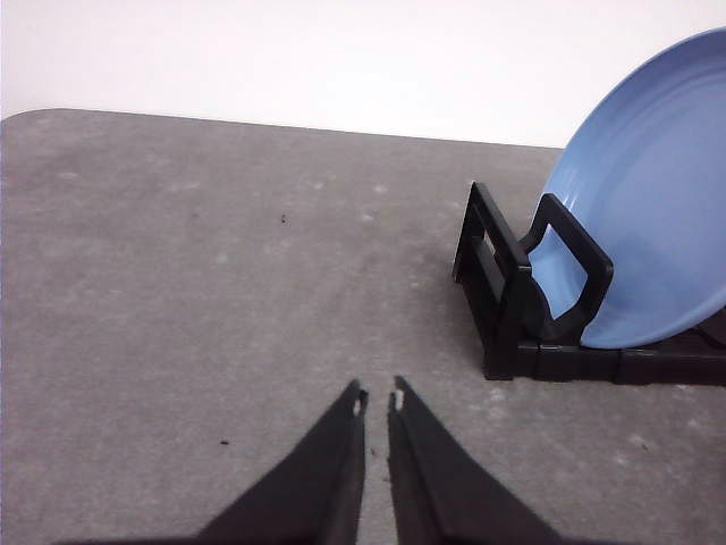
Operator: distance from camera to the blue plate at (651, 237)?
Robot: 32.9 cm.
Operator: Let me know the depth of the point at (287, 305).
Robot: 35.5 cm.
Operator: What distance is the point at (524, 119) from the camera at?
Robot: 71.9 cm.
